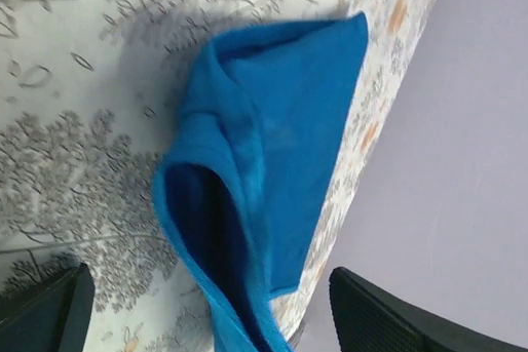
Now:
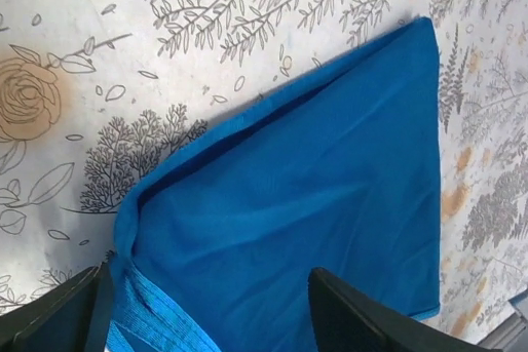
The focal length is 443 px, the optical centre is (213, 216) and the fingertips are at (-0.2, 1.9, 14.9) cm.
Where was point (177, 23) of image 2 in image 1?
[129, 1]
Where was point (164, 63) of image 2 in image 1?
[104, 51]
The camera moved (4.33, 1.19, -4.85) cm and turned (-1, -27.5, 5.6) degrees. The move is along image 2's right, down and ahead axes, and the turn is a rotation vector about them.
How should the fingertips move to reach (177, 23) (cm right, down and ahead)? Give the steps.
Same point in image 1: (129, 1)
Lens distortion: small
With the camera's turn undone = (129, 1) rotated by (1, 27.5, -5.6) degrees = (324, -13)
Disparity in x = 324 - 177 = 147 px
Pixels from centre = 324 - 213 = 111 px
Depth = (focal length · move right - pixels from centre · move ahead) / disparity = (443 · 4.33 - 111 · (-4.85)) / 147 = (1918.19 - (-538.35)) / 147 = 2456.54 / 147 = 16.7 cm
Right of the camera = (x - centre x) · depth / focal length = (177 - 213) · 16.7 / 443 = -1.4 cm
Down from the camera = (y - centre y) · depth / focal length = (23 - 216) · 16.7 / 443 = -7.3 cm
Offset = (right, down, depth) - fingertips = (-1.4, -7.3, 16.7) - (-0.2, 1.9, 14.9) = (-1.2, -9.2, 1.8) cm
Between the fingers? no
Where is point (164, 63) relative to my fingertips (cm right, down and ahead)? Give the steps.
Same point in image 1: (104, 51)
Lens distortion: small
With the camera's turn undone = (104, 51) rotated by (1, 27.5, -5.6) degrees = (304, 44)
Disparity in x = 304 - 164 = 140 px
Pixels from centre = 304 - 213 = 91 px
Depth = (focal length · move right - pixels from centre · move ahead) / disparity = (443 · 4.33 - 91 · (-4.85)) / 140 = (1918.19 - (-441.35)) / 140 = 2359.54 / 140 = 16.9 cm
Right of the camera = (x - centre x) · depth / focal length = (164 - 213) · 16.9 / 443 = -1.9 cm
Down from the camera = (y - centre y) · depth / focal length = (63 - 216) · 16.9 / 443 = -5.8 cm
Offset = (right, down, depth) - fingertips = (-1.9, -5.8, 16.9) - (-0.2, 1.9, 14.9) = (-1.7, -7.7, 2.0) cm
Between the fingers? no
